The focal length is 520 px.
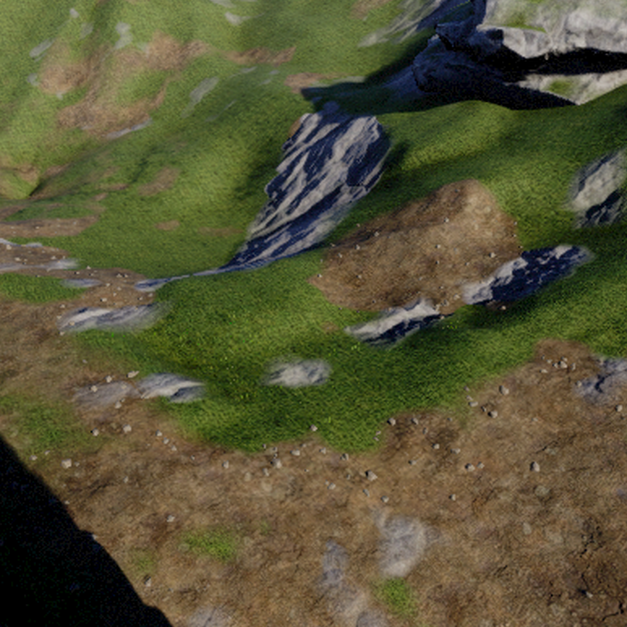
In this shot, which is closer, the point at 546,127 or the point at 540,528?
the point at 540,528

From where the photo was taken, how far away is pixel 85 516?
14037 mm

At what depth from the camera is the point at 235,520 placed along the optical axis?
1492 cm

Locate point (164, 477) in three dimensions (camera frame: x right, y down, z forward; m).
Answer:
(-4.76, 5.23, 15.64)

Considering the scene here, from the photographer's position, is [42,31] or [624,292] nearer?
[624,292]

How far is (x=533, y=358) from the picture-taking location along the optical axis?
68.2 ft

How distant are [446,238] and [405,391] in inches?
430

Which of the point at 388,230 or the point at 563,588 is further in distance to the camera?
the point at 388,230

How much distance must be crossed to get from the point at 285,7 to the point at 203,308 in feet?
169

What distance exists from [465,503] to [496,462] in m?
1.85

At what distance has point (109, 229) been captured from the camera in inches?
1424

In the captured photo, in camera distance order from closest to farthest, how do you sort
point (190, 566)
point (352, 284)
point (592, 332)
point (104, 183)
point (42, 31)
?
point (190, 566) → point (592, 332) → point (352, 284) → point (104, 183) → point (42, 31)

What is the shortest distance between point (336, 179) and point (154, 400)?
24098 mm

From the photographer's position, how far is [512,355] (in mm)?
20896

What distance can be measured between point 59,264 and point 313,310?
15.8 metres

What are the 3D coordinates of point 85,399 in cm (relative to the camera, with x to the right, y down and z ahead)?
(-866, 325, 1835)

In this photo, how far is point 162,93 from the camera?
5321 cm

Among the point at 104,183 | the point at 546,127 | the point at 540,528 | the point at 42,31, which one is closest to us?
the point at 540,528

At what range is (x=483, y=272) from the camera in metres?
26.4

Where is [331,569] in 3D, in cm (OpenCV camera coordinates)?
(46, 727, 1442)

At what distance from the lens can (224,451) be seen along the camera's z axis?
17026 millimetres

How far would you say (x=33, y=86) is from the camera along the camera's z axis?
51070 mm

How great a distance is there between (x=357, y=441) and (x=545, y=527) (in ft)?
19.6
